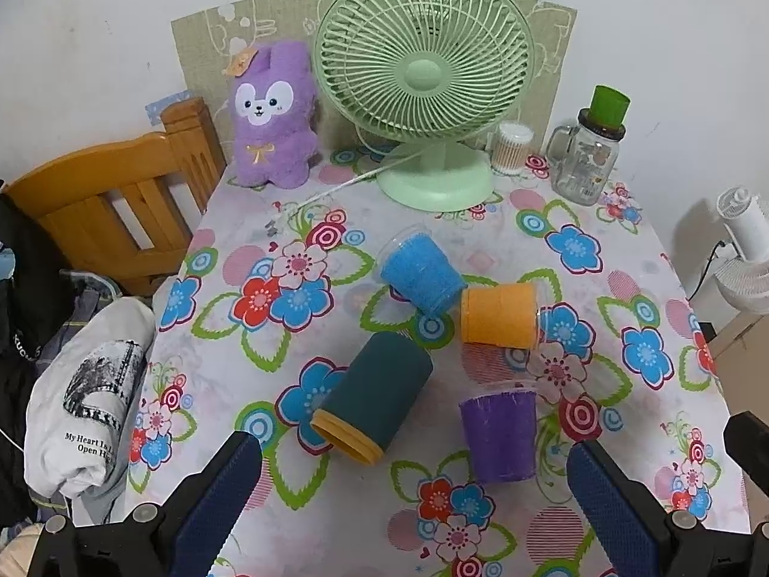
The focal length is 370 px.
**Does a push to the right in the image carry the blue cup seen at <421, 271> away from or toward the purple plush rabbit?
(a) toward (b) away from**
b

**Were the blue cup seen at <421, 271> swapped with the purple plush rabbit, would the blue cup seen at <421, 271> move toward the right side of the frame?
(a) yes (b) no**
b

